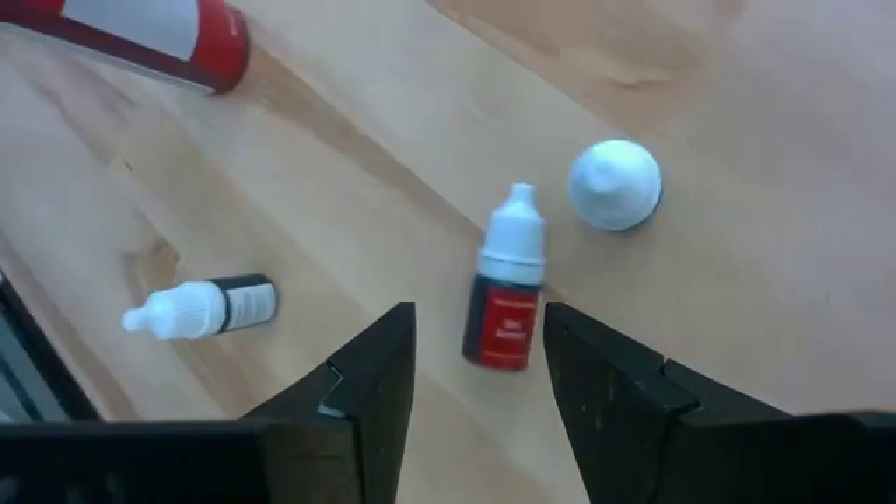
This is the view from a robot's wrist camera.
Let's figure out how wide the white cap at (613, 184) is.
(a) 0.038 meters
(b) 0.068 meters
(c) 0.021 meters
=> c
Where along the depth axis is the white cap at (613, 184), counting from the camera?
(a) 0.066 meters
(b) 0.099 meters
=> b
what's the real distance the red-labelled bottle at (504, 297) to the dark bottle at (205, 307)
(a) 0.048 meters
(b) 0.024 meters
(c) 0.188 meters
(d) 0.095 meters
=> d
